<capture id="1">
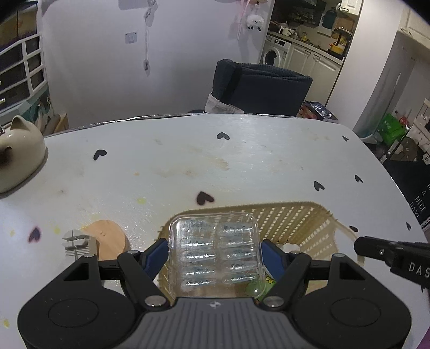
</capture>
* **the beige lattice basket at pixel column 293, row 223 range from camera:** 22.3 cm
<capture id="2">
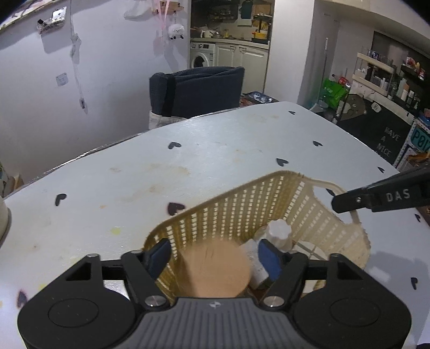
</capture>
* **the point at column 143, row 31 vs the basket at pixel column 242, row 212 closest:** the basket at pixel column 242, row 212
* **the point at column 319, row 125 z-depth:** 54.0 cm
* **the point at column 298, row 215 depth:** 22.9 cm
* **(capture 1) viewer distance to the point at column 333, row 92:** 147.8 cm
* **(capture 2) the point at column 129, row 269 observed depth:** 8.0 cm
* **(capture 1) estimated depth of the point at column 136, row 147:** 35.7 cm
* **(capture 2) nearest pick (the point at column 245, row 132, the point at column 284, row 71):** the point at column 245, row 132
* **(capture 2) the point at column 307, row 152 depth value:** 41.9 cm
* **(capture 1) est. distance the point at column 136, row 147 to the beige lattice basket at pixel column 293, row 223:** 30.5 cm
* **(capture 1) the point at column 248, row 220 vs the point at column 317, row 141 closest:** the point at column 248, row 220
